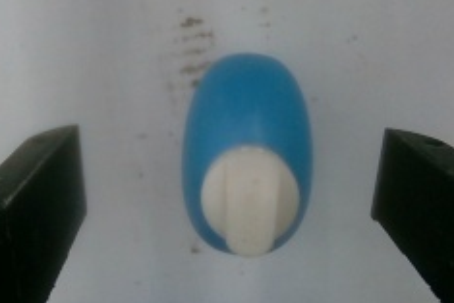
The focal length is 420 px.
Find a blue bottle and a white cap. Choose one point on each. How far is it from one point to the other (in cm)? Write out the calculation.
Blue bottle: at (248, 141), depth ≈ 15.0 cm
White cap: at (252, 195), depth ≈ 13.3 cm
Gap in the image plane ≈ 1.7 cm
Depth gap = 15.0 - 13.3 = 1.7 cm
Total distance = sqrt(gap in the image plane^2 + depth gap^2) = sqrt(1.7^2 + 1.7^2) = 2.4 cm
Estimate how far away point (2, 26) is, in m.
0.328
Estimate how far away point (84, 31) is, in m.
0.323
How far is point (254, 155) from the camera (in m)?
0.139
